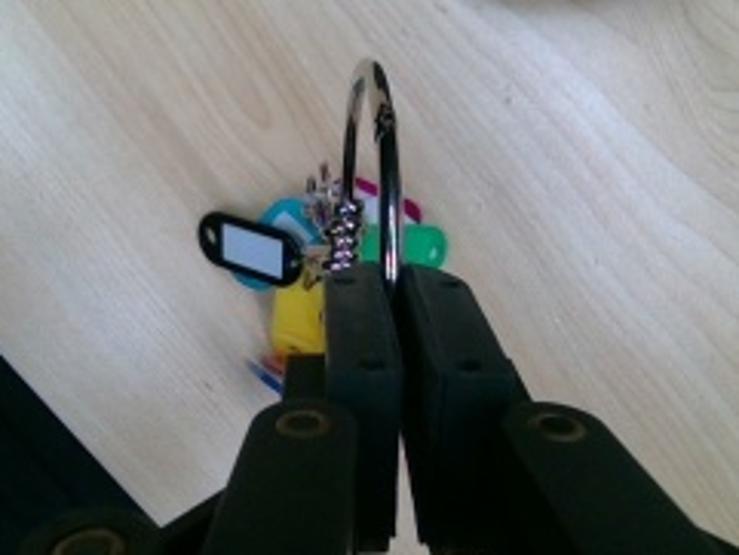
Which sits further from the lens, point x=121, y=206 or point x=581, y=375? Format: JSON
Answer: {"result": "point x=581, y=375"}
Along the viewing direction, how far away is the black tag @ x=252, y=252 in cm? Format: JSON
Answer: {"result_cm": 23.9}
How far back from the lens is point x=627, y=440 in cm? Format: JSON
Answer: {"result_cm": 28.9}
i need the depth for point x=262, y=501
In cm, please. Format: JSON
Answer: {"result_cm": 6.2}
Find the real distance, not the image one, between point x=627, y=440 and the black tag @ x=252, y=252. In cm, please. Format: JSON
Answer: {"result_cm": 17.8}
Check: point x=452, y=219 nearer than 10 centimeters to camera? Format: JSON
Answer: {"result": false}
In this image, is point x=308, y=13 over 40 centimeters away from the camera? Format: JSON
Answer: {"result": false}
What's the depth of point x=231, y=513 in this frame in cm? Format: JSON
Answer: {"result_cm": 6.0}
